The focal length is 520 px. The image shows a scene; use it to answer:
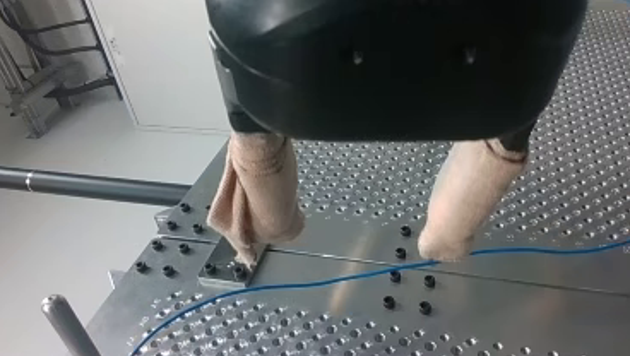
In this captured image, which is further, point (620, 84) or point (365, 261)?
point (620, 84)

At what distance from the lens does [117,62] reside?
75.27 inches

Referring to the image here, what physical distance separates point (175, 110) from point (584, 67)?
1543 millimetres

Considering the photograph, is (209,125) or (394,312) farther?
(209,125)

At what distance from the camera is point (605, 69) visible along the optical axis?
0.726m

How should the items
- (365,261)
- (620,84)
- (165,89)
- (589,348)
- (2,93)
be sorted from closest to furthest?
(589,348)
(365,261)
(620,84)
(165,89)
(2,93)

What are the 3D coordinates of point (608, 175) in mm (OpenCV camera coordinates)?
(310, -3, 538)

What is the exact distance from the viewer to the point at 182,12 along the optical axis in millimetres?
1711

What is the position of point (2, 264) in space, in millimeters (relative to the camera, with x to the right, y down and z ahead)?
(-944, 262, 1616)

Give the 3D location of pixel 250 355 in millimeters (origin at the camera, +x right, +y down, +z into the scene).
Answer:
(-51, 141, 414)

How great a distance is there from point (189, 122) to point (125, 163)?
0.903 feet

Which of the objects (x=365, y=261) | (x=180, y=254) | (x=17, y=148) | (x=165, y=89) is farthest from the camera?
(x=17, y=148)

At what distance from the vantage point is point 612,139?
1.930 ft

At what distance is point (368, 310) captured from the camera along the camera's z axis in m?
0.434

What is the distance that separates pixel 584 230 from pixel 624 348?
0.131 metres

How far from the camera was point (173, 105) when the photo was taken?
6.451ft

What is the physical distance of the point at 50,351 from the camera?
1328 millimetres

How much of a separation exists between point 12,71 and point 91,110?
0.313 metres

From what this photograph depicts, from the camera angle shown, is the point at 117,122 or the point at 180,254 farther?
the point at 117,122

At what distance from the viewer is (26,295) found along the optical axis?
149.9cm

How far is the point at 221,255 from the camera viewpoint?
1.645ft

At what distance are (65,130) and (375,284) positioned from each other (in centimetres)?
200.8

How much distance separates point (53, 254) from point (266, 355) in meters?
1.434
